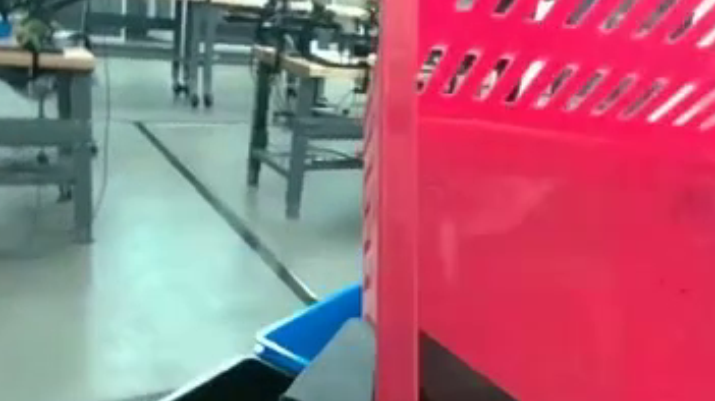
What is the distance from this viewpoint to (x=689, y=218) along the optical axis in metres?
0.217

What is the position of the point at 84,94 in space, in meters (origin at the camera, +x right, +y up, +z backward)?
(-1.191, 0.460, -2.852)

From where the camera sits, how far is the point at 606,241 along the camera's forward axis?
0.206m

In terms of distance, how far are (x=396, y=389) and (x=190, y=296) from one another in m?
2.754

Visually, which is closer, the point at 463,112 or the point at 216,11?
the point at 463,112

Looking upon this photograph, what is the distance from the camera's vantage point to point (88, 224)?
301.6cm

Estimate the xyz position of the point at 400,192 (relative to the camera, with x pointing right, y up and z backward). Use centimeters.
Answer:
(0.6, 0.1, -9.3)

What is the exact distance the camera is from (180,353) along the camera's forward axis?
7.574 ft

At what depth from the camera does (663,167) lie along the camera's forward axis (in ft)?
0.727

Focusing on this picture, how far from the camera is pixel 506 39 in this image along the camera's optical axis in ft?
0.595

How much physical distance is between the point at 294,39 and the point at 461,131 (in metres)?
3.376

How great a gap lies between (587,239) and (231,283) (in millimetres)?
2769

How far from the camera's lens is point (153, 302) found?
261.4cm

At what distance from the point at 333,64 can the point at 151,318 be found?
148.7 cm

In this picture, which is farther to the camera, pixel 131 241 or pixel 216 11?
pixel 216 11

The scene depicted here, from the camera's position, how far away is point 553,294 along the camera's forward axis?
19.5 cm

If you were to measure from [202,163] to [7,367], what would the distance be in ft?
7.296

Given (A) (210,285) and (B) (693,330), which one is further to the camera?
(A) (210,285)

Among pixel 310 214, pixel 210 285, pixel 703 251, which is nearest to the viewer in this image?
pixel 703 251

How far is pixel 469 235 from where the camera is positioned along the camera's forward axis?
0.195 metres

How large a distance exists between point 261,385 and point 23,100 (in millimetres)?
3097

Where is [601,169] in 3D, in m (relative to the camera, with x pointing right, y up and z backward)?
(0.078, 0.010, -0.216)

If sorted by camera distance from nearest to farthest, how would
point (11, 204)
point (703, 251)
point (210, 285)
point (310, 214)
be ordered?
point (703, 251)
point (210, 285)
point (11, 204)
point (310, 214)
